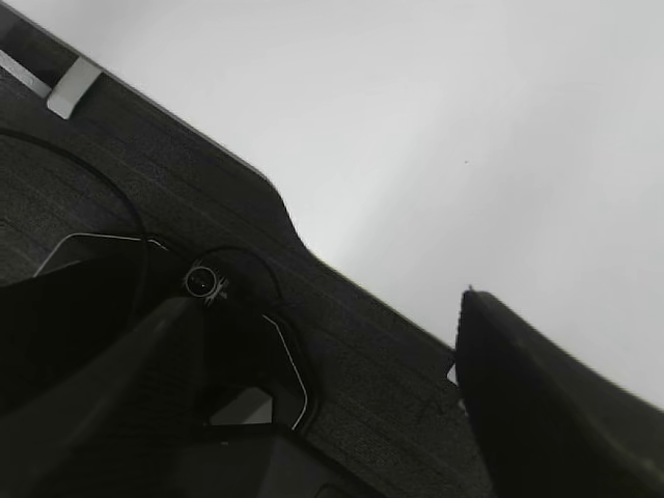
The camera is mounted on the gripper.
Of the spot at [493, 391] and the spot at [90, 93], the one farther from the camera is the spot at [90, 93].
Of the spot at [272, 305] and the spot at [518, 273], the camera is farther from the spot at [272, 305].
The spot at [92, 81] is at a depth of 0.961 m.
